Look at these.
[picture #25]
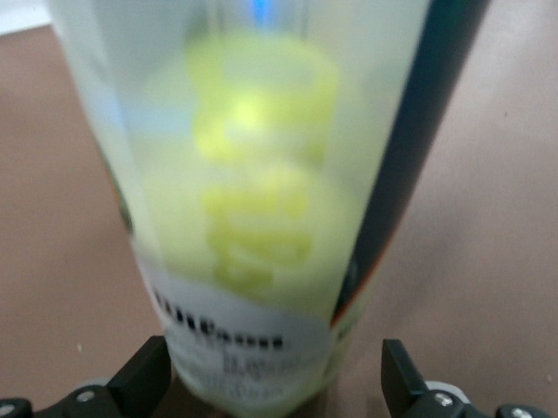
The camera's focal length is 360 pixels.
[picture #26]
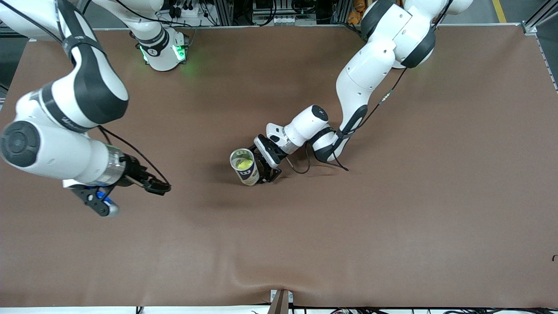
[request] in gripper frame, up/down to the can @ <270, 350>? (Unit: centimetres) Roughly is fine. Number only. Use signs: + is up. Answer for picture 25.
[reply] 3
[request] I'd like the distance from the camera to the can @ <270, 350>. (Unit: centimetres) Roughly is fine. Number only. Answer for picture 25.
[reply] 10
